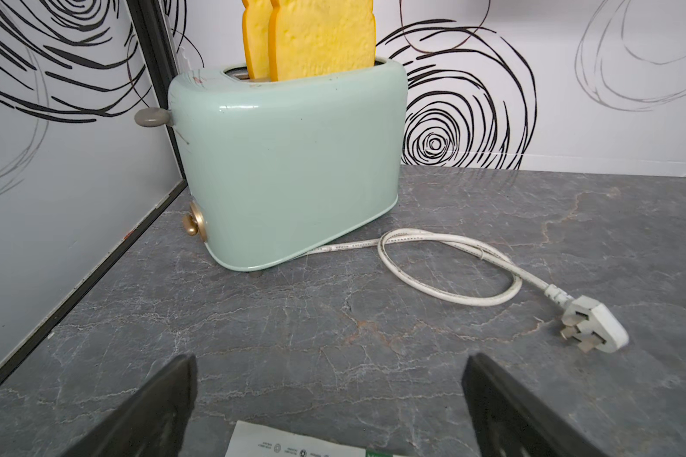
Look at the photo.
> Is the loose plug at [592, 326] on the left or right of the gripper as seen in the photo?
right
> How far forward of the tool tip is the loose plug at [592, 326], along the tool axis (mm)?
93 mm
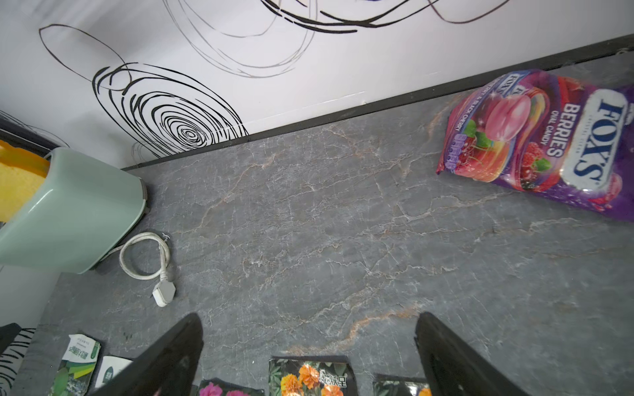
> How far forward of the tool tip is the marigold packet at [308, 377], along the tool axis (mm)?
81 mm
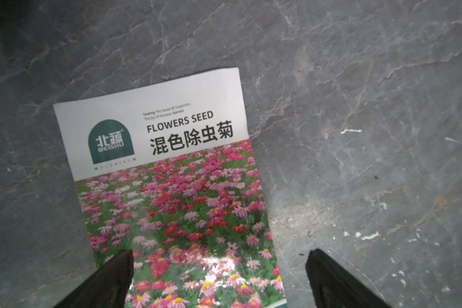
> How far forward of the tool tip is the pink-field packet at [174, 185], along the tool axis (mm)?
33 mm
